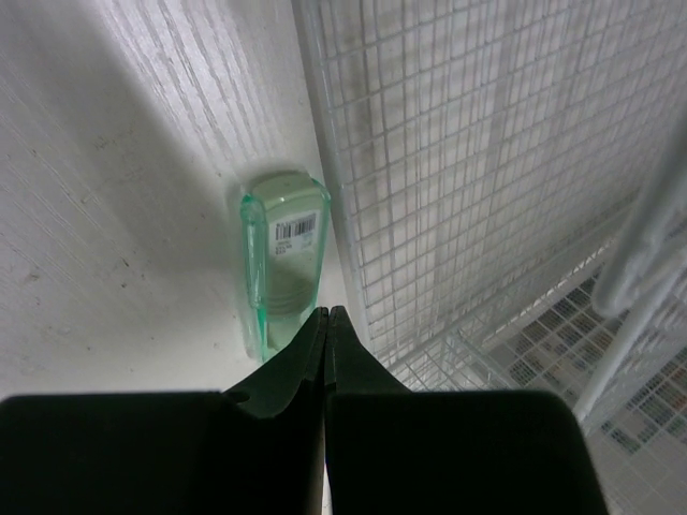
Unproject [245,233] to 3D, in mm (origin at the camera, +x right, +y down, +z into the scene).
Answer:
(-29, -8, 121)

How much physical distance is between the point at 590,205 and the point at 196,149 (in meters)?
0.246

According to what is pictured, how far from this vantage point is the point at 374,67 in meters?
0.118

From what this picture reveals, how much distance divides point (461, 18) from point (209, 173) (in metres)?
0.086

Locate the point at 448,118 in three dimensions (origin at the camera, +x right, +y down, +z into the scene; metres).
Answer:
(0.036, -0.049, 0.147)

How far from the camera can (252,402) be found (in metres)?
0.070

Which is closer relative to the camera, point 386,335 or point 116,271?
point 116,271

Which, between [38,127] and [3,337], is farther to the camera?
[3,337]

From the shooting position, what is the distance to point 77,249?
4.10 inches

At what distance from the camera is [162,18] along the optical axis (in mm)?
85

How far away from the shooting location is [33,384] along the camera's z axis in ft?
0.397

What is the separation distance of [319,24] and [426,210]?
8.9 cm

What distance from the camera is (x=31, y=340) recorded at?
0.368 ft

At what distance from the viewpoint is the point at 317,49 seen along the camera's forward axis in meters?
0.106

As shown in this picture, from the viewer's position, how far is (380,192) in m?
0.151

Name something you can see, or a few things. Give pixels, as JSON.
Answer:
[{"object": "clear green case", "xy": [284, 256]}]

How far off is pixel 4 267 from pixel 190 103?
5.8cm
